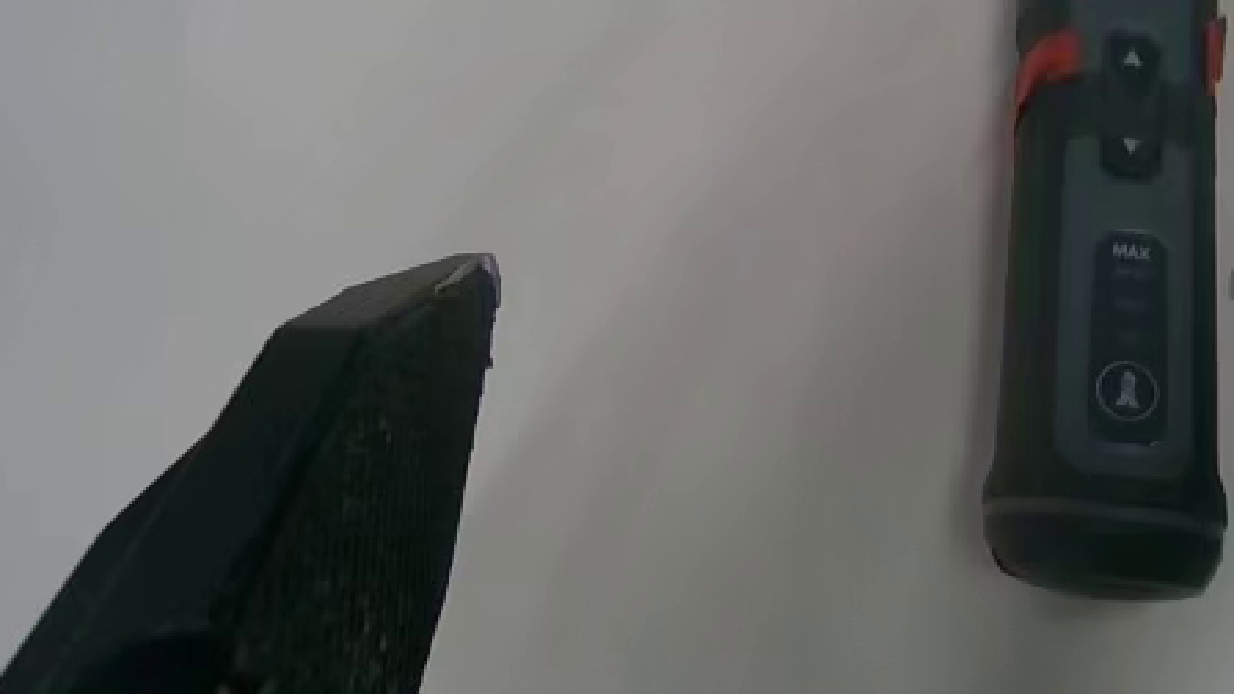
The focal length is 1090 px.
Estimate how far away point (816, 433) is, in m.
0.176
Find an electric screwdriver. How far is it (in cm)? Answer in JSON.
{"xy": [1103, 488], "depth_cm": 13.6}
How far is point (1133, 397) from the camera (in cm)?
14.0
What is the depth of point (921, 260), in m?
0.189
